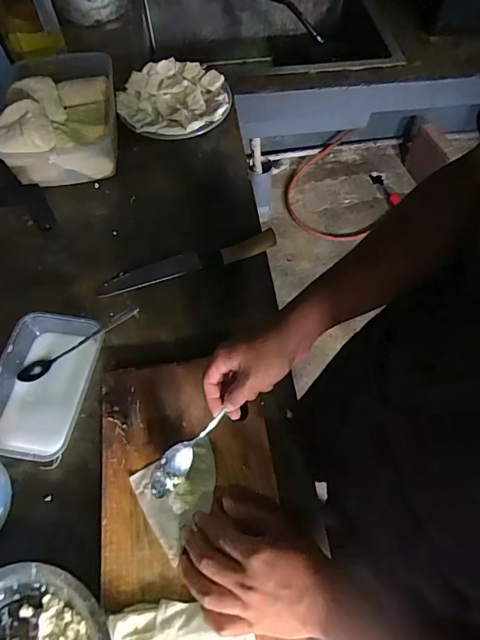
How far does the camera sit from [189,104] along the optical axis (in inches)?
31.05

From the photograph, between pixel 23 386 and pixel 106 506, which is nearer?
pixel 106 506

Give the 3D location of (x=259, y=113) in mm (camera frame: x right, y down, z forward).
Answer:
(43, -458, 891)

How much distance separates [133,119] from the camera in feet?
2.467

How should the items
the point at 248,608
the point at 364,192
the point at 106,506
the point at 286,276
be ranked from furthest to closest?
1. the point at 364,192
2. the point at 286,276
3. the point at 106,506
4. the point at 248,608

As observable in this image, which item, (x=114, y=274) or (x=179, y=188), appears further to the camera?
(x=179, y=188)

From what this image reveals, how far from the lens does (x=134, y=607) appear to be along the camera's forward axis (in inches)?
18.26

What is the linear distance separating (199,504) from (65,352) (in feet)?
0.823

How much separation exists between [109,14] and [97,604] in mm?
1108

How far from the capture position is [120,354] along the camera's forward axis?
596 mm

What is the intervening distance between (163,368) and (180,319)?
0.079 m

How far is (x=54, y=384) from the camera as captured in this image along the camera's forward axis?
1.854 feet

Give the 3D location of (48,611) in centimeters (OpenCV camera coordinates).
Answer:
(-18.5, 27.4, 46.7)

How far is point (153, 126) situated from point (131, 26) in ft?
1.579

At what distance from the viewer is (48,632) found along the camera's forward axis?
459mm

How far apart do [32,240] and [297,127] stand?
2.198 ft

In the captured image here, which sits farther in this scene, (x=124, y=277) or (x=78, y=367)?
(x=124, y=277)

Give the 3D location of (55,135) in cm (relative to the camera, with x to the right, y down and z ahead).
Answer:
(-29.7, -29.9, 64.9)

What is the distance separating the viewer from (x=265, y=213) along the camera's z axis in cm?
169.5

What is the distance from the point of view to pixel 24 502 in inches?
20.47

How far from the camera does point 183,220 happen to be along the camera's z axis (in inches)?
27.22

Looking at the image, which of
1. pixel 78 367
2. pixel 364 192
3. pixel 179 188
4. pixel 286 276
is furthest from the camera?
pixel 364 192

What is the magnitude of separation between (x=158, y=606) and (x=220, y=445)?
15.9cm
